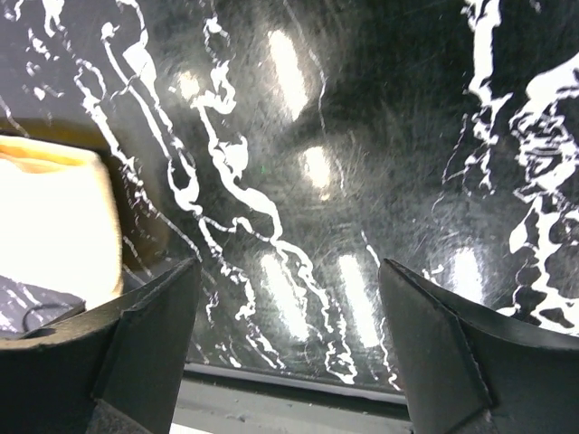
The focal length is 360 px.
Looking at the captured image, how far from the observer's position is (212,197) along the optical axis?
20.5 cm

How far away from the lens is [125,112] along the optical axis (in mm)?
188

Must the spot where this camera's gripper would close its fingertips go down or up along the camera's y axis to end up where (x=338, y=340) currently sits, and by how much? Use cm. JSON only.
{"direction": "down", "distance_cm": 6.4}

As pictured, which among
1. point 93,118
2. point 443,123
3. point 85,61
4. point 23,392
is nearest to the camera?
point 23,392

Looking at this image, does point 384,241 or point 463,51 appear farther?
point 384,241

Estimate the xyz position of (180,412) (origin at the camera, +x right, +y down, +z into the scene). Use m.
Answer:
(-0.142, 0.242, 0.443)

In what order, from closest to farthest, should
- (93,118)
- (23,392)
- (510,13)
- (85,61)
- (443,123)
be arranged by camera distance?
(23,392) → (510,13) → (443,123) → (85,61) → (93,118)

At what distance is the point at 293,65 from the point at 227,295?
172 millimetres

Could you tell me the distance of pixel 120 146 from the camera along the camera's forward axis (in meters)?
0.204

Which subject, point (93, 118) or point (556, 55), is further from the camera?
point (93, 118)

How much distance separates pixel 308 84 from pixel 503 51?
0.071 meters

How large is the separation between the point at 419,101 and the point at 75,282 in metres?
0.282

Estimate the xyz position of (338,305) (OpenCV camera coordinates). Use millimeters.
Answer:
(29, 54, 225)

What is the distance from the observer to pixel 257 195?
193 mm

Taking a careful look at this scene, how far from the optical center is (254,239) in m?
0.214

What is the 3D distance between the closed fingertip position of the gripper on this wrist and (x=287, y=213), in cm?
5.0

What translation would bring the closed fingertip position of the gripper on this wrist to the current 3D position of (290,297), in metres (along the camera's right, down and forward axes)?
(0.000, 0.031, 0.087)

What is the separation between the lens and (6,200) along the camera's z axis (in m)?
0.249

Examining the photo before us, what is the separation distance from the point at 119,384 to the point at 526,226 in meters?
0.163

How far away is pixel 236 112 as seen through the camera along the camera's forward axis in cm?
16.7

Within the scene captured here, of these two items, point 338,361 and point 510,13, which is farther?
point 338,361

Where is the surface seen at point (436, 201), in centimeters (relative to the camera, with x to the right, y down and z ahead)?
(6.5, -0.9, 16.0)

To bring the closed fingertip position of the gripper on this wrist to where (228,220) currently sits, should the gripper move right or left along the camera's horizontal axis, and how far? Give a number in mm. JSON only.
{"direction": "left", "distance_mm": 37}

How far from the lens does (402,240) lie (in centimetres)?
17.9

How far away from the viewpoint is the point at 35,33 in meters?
0.177

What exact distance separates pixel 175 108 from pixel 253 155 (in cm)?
4.6

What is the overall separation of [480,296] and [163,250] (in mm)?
203
